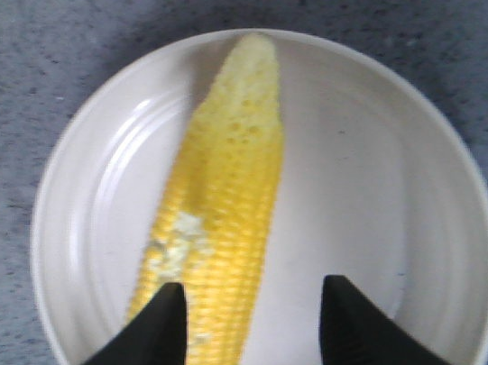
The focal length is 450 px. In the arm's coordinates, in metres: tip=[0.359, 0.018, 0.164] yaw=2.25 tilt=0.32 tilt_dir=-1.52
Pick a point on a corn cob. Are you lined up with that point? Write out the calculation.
Corn cob: pixel (221, 223)
Where the gripper would land: (294, 230)
Offset right in the image ≈ -0.022 m
Offset up in the image ≈ 0.010 m
Image right, in the arm's axes = (cos(yaw), sin(yaw)) = (cos(2.25), sin(2.25)) = (-0.628, 0.778)
Image up, in the arm's axes = (-sin(yaw), cos(yaw)) = (-0.778, -0.628)
Move = offset right · image right + offset up · image up = -0.022 · (-0.628, 0.778) + 0.010 · (-0.778, -0.628) = (0.006, -0.023) m
Target = tip + move = (0.359, 0.018) + (0.006, -0.023) = (0.365, -0.005) m
Length of the move = √(0.006² + (-0.023)²) = 0.024 m
Lined up (within 0.02 m)? 0.024 ≥ 0.02, so no
